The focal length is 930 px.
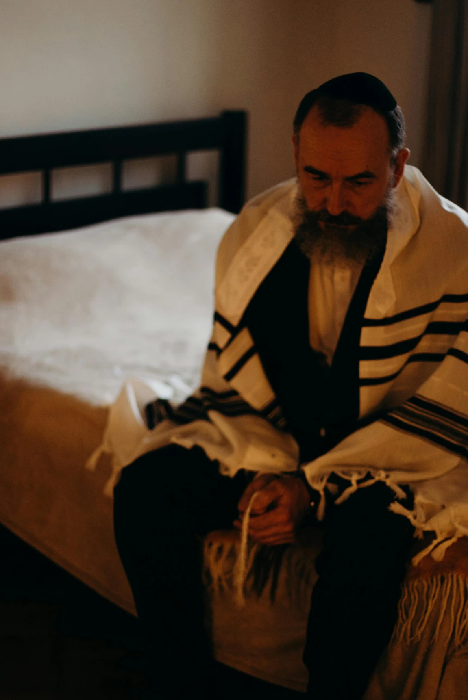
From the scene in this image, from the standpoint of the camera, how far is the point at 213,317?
5.83 ft

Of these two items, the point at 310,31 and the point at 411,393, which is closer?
the point at 411,393

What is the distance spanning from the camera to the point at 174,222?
2713 millimetres

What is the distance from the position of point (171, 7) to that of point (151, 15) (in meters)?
0.08

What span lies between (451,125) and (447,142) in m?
0.05

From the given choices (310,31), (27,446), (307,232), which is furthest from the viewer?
(310,31)

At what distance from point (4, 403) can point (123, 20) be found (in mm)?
1357

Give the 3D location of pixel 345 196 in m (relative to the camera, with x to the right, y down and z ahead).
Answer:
(0.17, -0.23, 1.44)

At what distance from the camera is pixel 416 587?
1258mm

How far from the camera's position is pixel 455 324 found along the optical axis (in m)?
1.43

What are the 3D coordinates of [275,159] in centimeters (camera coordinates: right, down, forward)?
(13, -62, 306)

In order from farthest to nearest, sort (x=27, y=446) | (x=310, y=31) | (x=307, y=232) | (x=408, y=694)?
1. (x=310, y=31)
2. (x=27, y=446)
3. (x=307, y=232)
4. (x=408, y=694)

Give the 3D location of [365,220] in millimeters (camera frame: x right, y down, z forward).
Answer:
(203, -200, 1457)

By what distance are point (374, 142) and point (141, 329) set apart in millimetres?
1022

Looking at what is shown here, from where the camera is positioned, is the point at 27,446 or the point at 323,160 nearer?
the point at 323,160

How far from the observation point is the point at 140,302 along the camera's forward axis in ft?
7.93

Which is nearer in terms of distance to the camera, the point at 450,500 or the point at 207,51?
the point at 450,500

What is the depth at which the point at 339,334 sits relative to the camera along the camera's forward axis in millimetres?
1553

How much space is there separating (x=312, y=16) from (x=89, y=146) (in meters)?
0.75

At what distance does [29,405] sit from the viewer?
1.83 metres

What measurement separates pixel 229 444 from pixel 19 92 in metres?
1.46

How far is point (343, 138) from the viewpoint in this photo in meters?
1.39

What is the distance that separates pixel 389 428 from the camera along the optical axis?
139cm
